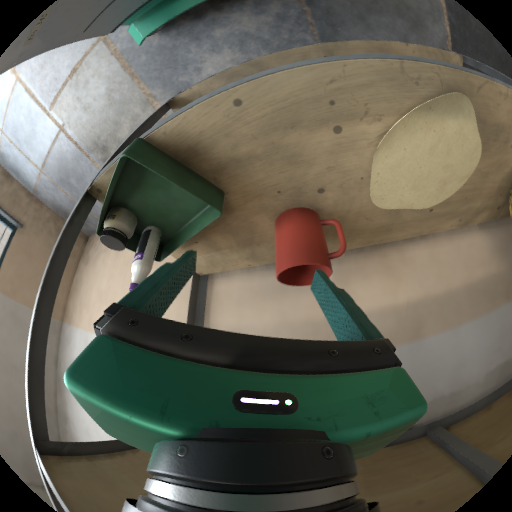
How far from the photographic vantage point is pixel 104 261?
3.449 feet

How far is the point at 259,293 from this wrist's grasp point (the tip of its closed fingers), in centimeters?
34.1

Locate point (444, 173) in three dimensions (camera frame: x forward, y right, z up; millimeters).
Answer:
(225, 362, 158)

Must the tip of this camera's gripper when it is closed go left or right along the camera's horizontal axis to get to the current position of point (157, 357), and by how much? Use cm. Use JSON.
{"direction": "left", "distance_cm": 3.2}

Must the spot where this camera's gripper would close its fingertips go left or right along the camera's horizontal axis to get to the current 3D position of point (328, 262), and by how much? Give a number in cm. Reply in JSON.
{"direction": "right", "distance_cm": 11.9}

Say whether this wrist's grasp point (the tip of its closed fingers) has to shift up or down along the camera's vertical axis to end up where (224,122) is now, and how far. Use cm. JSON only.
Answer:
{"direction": "up", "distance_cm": 18.8}

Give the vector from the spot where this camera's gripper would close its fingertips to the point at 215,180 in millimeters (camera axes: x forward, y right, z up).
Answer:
(90, -65, 139)

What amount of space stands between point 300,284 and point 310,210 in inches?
5.67

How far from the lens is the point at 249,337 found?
7.3cm

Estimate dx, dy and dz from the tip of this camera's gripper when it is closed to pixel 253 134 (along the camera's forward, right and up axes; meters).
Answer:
(0.019, -0.003, 0.178)

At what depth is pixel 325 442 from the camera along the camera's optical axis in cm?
2.8

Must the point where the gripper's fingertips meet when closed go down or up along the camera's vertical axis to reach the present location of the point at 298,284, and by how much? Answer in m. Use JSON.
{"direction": "down", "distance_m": 0.040}

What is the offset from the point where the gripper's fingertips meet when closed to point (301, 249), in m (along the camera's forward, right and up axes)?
(0.096, 0.073, 0.026)

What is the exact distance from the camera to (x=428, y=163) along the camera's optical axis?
21.9 centimetres

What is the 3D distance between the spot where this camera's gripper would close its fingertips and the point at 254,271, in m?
0.37

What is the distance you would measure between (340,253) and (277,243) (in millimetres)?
113

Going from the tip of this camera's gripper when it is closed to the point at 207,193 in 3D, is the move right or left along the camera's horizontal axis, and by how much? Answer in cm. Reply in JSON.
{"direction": "left", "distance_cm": 7.3}

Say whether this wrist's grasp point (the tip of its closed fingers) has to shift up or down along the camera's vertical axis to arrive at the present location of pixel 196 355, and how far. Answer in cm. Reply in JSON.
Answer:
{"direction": "down", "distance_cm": 1.8}

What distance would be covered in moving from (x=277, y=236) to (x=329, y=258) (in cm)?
10.2

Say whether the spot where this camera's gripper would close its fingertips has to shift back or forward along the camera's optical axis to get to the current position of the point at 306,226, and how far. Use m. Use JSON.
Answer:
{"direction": "forward", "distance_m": 0.117}
